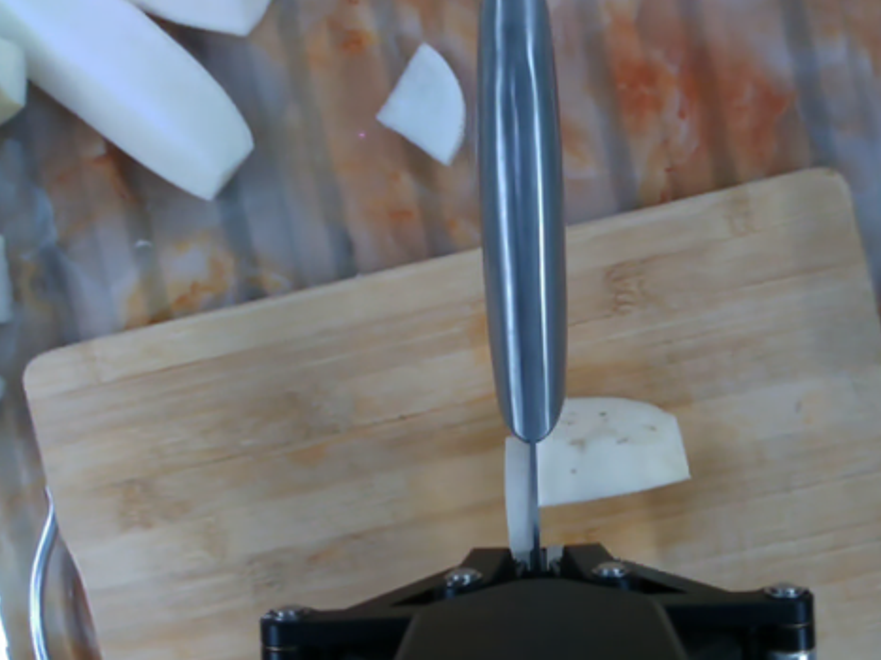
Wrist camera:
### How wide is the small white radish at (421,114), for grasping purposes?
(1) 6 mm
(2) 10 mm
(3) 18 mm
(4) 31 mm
4

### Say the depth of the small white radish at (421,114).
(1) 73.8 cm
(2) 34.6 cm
2

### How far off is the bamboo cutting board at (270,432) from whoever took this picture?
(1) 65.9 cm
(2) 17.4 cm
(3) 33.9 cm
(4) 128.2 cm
3

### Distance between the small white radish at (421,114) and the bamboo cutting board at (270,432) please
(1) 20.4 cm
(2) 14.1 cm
2

